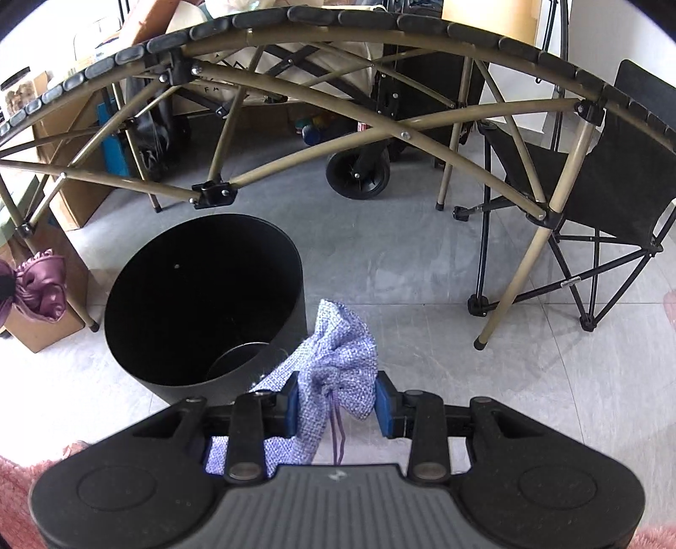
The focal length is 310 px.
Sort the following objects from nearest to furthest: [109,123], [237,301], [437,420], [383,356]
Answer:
[437,420]
[109,123]
[237,301]
[383,356]

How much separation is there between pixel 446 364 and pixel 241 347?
0.368 meters

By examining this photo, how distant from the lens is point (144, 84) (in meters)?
0.544

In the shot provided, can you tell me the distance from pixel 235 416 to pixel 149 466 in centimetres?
3.0

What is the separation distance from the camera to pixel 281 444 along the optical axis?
11.9 centimetres

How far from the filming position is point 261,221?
335 millimetres

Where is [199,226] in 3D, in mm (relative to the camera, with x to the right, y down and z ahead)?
(-170, -94, 348)

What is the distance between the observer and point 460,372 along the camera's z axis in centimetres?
52.4

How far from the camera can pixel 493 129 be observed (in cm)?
56.5

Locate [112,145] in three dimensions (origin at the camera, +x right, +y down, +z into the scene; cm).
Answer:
(-79.5, -55.3, 77.7)

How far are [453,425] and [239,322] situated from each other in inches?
17.72

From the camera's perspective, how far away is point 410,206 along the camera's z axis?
80.8cm

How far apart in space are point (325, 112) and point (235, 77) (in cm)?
106.9

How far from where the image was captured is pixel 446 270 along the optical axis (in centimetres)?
66.9

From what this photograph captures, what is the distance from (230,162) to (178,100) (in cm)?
35.0

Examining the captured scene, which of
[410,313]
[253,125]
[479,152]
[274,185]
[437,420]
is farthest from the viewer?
[253,125]

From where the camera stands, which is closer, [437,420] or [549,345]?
[437,420]

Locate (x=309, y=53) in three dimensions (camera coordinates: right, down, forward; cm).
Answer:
(-6.8, -56.2, 53.9)

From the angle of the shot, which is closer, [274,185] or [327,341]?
[327,341]

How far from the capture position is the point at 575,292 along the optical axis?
51.1cm

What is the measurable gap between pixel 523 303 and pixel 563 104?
0.494m

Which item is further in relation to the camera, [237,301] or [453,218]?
[453,218]

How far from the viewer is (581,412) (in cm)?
45.5
